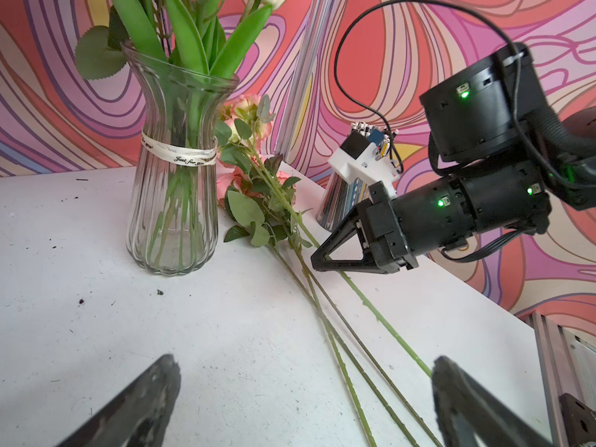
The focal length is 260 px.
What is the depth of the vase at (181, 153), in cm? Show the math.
Actual size ≈ 20.5 cm
Edge pixels: (180, 67), (184, 273)
Apparent size = √((184 - 180)² + (273 - 67)²) = 206 px
Depth = focal length × actual size / apparent size = 260 × 20.5 / 206 = 25.9 cm
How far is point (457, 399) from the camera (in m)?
0.075
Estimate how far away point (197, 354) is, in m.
0.249
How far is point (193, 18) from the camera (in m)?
0.182
